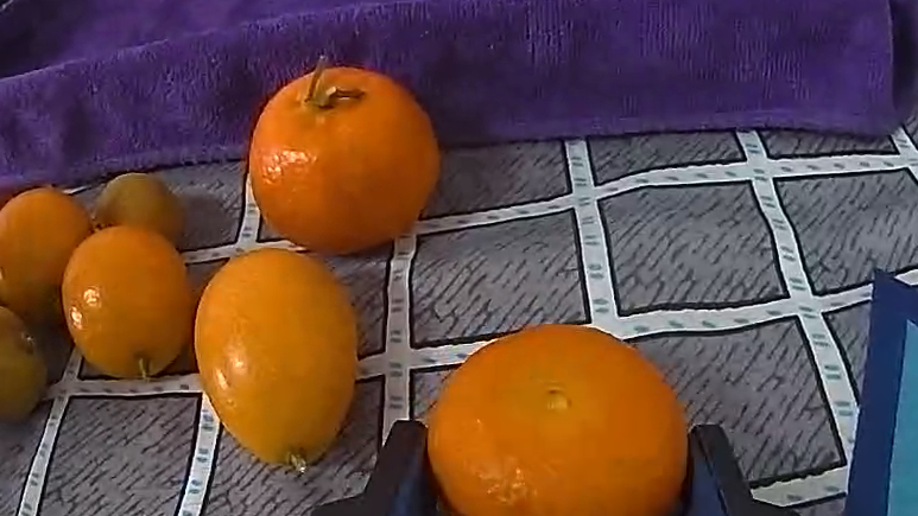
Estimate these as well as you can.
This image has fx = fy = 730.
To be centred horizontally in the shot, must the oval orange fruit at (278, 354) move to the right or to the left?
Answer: right
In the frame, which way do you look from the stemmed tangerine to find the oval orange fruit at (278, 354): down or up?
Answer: down
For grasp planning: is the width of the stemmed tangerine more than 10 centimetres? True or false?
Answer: false
